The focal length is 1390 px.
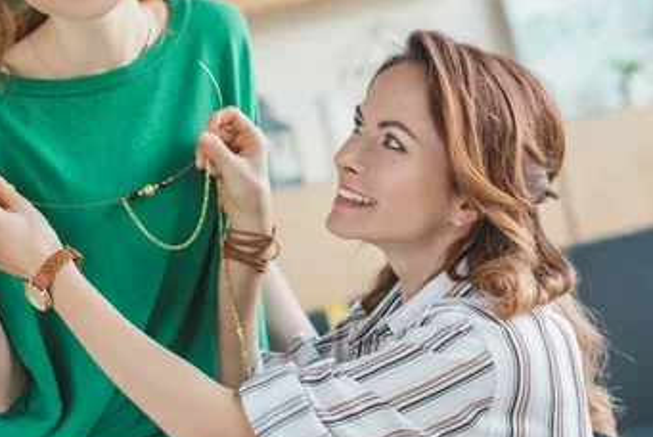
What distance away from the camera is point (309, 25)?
3617 mm

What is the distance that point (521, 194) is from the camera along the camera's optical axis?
1.44 metres

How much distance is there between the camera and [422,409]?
130 centimetres

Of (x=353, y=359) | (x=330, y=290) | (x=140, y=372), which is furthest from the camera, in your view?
(x=330, y=290)

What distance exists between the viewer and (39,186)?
132 cm

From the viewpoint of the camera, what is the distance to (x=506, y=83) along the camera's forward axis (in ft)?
4.74

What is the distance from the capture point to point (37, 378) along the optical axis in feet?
4.38

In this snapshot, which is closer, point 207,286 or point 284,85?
point 207,286

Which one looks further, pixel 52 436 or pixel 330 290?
pixel 330 290

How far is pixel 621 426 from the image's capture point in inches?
112

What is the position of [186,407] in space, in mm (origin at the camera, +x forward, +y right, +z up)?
(1241, -124, -167)

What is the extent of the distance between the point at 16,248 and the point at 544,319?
50 cm

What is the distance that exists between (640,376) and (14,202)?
6.12 feet

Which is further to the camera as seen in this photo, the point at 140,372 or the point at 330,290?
the point at 330,290

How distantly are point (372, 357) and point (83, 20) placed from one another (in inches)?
16.5

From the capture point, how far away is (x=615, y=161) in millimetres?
3425

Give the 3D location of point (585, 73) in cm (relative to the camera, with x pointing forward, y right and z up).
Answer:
(373, 69, 39)

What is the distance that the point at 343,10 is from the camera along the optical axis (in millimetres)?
3650

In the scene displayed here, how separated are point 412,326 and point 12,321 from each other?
0.39 m

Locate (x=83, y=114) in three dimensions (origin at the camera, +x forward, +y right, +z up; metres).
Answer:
(1.33, -0.23, 0.10)

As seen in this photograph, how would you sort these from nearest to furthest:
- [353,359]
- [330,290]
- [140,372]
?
1. [140,372]
2. [353,359]
3. [330,290]

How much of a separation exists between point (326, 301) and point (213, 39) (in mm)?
1777

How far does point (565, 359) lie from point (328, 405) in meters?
0.23
